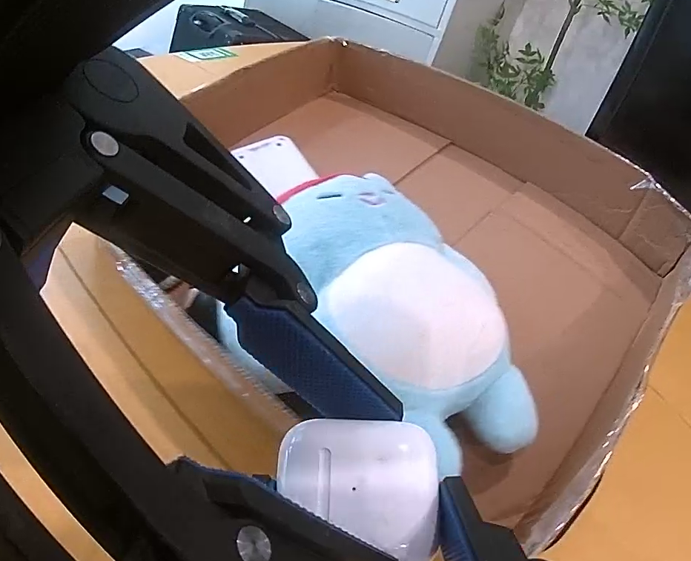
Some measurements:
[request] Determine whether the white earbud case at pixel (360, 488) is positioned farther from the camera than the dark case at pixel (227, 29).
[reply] no
